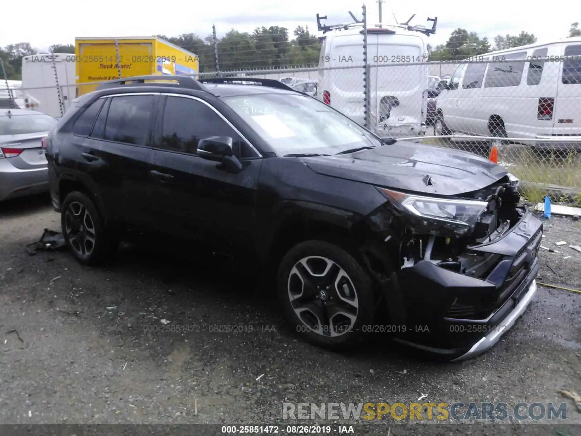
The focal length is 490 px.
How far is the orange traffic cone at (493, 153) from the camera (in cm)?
615.2
